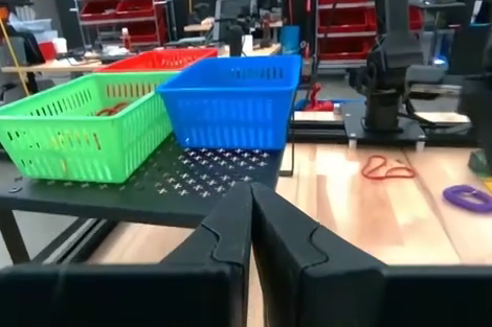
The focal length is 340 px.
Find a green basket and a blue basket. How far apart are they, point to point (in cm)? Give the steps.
Green basket: at (67, 144), depth ≈ 23.3 cm
Blue basket: at (228, 97), depth ≈ 25.8 cm
Gap in the image plane ≈ 11.7 cm
Depth gap = 25.8 − 23.3 = 2.5 cm
Straight-line distance = √(gap in the image plane² + depth gap²) = √(11.7² + 2.5²) = 12.0 cm
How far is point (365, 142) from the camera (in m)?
0.585
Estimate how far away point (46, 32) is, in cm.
234.2
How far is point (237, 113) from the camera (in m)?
0.265
